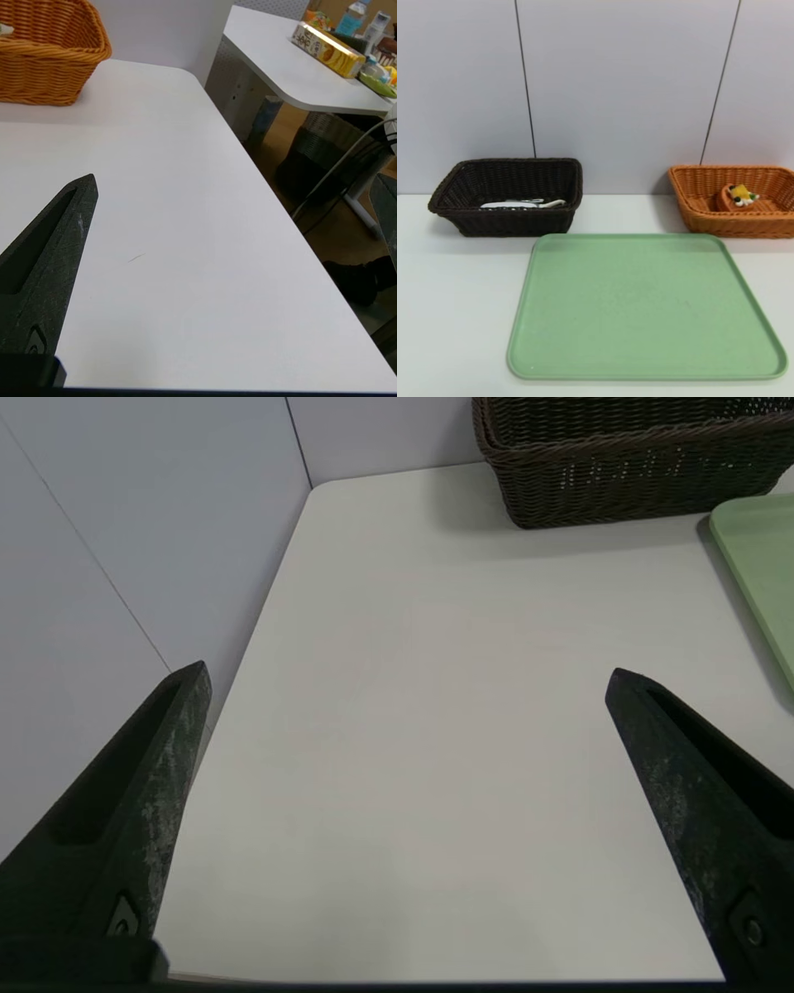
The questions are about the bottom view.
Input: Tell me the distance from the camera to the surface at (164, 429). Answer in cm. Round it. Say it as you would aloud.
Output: Forty centimetres.
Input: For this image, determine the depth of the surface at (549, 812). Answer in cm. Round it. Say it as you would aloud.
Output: Thirty-four centimetres.
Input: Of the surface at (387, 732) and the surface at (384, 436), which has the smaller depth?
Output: The surface at (387, 732).
